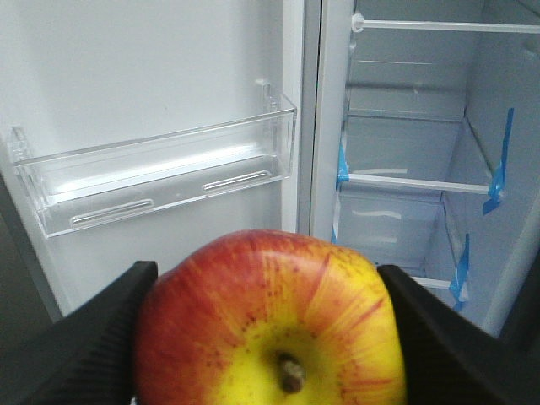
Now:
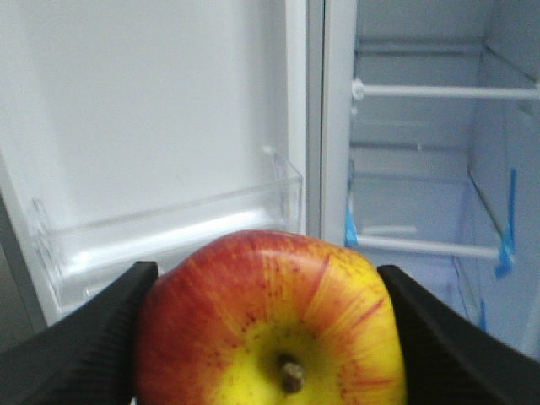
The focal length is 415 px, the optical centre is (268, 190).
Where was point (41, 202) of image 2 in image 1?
[21, 129]
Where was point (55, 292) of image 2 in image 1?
[40, 218]
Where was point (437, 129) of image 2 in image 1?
[436, 67]
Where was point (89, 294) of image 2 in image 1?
[76, 223]
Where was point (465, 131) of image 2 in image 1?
[464, 69]
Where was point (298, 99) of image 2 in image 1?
[293, 23]
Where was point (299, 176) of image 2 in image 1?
[292, 108]
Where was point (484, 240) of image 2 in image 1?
[475, 181]
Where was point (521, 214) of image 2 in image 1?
[515, 154]
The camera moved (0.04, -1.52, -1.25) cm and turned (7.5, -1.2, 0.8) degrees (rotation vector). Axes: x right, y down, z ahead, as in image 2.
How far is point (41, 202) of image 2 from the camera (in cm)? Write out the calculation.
Same point in image 1: (21, 129)
Lens distortion: small
Without the rotation = (21, 129) rotated by (-7.5, 1.2, -0.8) degrees = (35, 187)
Shift in y = 187 - 202 = -15 px
Pixels from centre = 187 - 190 = -3 px
Depth = (focal length · move down - pixels from centre · move ahead) / shift = (415 · (-1.52) - (-3) · (-1.25)) / (-15) = (-630.8 - 3.75) / (-15) = -634.55 / (-15) = 42.3 cm
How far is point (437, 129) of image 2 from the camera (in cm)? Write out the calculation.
Same point in image 1: (436, 67)
Lens distortion: small
Without the rotation = (436, 67) rotated by (-7.5, 1.2, -0.8) degrees = (440, 121)
Shift in y = 121 - 129 = -8 px, too small to triangulate
Depth by eye ≈ 102.9 cm
